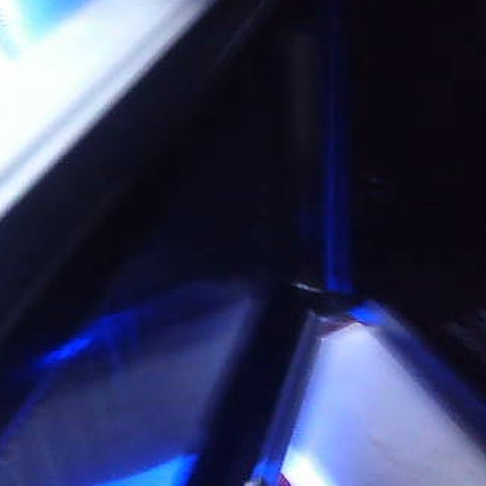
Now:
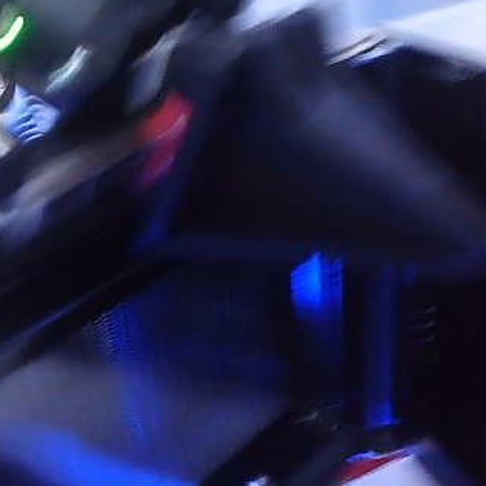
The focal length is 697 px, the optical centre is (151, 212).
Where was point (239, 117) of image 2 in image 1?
moved
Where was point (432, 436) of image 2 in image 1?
[376, 298]
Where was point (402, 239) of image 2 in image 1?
moved
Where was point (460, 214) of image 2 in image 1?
moved
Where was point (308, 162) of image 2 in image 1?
moved
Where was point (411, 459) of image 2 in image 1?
[359, 320]
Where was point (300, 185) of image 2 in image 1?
moved
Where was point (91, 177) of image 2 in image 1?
moved
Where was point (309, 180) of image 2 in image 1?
moved
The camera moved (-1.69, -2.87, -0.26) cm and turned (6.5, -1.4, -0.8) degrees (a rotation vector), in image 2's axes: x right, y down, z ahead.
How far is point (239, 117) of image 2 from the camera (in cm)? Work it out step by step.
Same point in image 1: it moved, so can't triangulate
Depth by eye ≈ 18.6 cm
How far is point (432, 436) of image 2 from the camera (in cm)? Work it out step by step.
Same point in image 1: (376, 298)
Lens distortion: small
Corrected for the turn = (376, 298) rotated by (-6.5, 1.4, 0.8) degrees = (398, 384)
Disparity in y = 384 - 436 = -52 px
Pixels from centre = 384 - 212 = 172 px
Depth = (focal length × move down - pixels from centre × move ahead) / disparity = (697 × (-2.87) - 172 × (-0.26)) / (-52) = (-2000.39 - (-44.72)) / (-52) = -1955.67 / (-52) = 37.6 cm
